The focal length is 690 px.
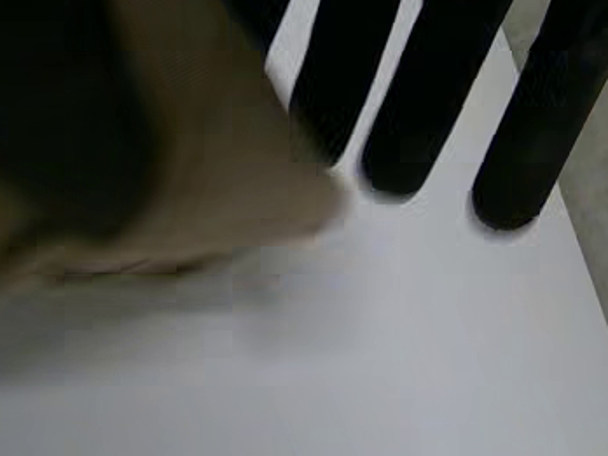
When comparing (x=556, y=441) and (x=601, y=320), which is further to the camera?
(x=601, y=320)

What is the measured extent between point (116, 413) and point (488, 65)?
0.42 m

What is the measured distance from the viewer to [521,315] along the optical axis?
0.36 m

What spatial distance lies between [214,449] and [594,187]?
0.45 m

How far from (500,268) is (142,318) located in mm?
243

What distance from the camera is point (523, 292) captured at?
1.224 ft

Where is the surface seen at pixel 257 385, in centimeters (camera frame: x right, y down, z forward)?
(-1.2, 4.1, 17.9)

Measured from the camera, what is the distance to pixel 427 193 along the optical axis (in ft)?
1.02

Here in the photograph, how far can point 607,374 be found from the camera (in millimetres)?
459

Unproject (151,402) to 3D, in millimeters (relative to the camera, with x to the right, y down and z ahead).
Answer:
(-34, 39, 150)

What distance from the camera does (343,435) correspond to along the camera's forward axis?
20.0cm

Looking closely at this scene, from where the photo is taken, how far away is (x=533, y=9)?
564 mm

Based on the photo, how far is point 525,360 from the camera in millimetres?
338

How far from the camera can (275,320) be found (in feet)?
0.64

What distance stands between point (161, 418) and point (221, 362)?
0.03 meters

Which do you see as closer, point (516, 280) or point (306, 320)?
point (306, 320)

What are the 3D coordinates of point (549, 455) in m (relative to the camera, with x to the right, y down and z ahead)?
(0.114, 0.106, 0.321)

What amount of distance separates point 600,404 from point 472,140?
0.590 ft

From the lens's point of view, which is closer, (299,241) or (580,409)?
(299,241)

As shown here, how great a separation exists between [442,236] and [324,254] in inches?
3.92

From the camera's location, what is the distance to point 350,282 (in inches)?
9.12

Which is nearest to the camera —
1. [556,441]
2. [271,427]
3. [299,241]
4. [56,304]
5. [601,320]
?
[56,304]

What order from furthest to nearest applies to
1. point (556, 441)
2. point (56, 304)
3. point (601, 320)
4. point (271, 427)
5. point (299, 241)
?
point (601, 320), point (556, 441), point (299, 241), point (271, 427), point (56, 304)
